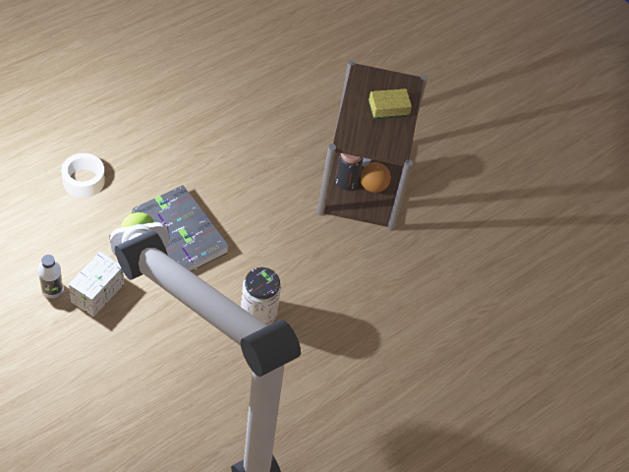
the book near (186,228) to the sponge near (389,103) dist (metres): 0.58
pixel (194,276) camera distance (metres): 2.23
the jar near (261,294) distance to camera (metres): 2.72
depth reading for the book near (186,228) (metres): 2.94
